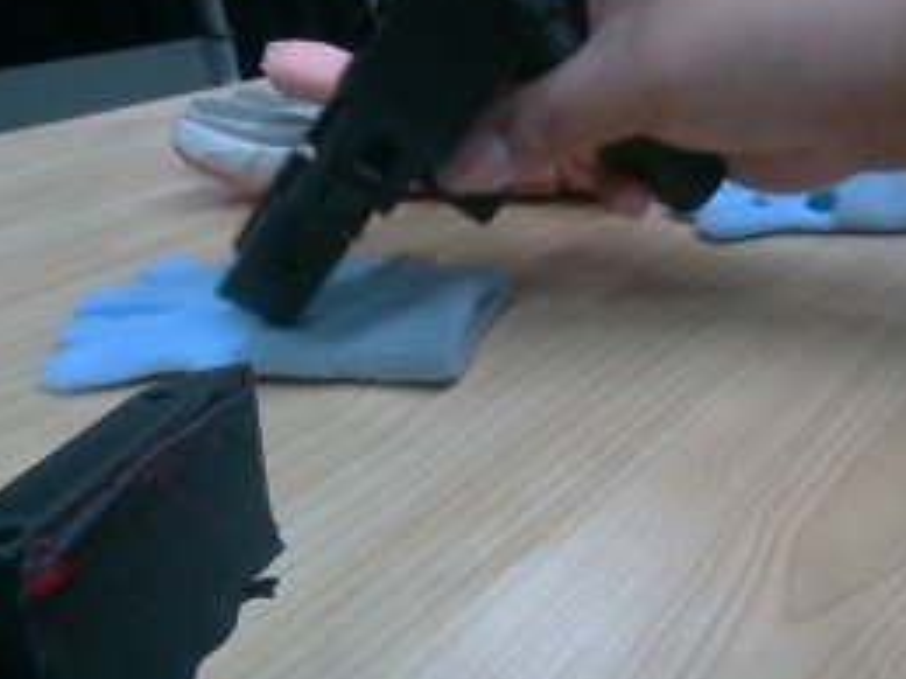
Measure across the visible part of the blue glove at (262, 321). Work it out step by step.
Physical size ≈ 14.1 cm
Opposite edges: (63, 327), (500, 314)
Size in pixels = √((500 − 63)² + (327 − 314)²) = 437 px
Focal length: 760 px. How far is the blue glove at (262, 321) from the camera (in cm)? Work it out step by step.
Distance from the camera = focal length × physical size ÷ size in pixels = 760 × 14.1 ÷ 437 = 24.5 cm
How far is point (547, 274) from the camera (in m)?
0.281
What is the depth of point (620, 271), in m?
0.283
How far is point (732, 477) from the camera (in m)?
0.192
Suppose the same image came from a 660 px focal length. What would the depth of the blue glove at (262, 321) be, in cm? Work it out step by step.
Distance from the camera = focal length × physical size ÷ size in pixels = 660 × 14.1 ÷ 437 = 21.3 cm
